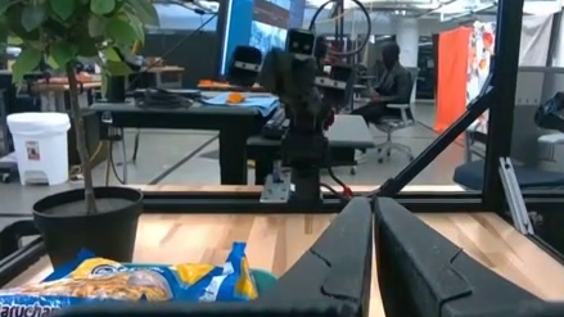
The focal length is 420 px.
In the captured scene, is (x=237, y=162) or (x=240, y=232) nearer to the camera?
(x=240, y=232)

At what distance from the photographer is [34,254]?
0.60 meters

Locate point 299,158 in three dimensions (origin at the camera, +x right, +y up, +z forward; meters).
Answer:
(0.034, 0.000, 0.745)

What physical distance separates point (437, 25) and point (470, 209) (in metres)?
4.46

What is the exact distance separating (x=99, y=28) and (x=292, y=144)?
1.244 ft

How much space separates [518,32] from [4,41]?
75.5 centimetres

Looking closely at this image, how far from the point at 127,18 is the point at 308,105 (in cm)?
28.0

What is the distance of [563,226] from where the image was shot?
0.78 m

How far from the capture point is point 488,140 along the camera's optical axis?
75.9 centimetres

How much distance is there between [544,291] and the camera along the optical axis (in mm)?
489

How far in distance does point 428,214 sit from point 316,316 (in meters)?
0.80

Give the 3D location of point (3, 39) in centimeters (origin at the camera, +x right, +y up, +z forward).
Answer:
(-26.7, 11.6, 43.1)

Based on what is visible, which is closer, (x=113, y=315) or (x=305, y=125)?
(x=113, y=315)

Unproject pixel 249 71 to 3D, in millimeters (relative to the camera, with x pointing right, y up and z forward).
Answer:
(-45, 129, 621)

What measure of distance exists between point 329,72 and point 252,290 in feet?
1.18

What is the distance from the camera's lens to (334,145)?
118.8 cm

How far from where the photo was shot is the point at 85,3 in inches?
16.52

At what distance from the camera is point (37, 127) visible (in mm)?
3751

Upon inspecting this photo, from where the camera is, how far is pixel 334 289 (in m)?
0.06

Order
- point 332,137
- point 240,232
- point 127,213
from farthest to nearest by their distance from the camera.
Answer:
point 332,137
point 240,232
point 127,213

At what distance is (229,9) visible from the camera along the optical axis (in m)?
0.98

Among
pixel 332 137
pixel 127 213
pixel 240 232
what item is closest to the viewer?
pixel 127 213

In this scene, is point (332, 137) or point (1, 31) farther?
point (332, 137)
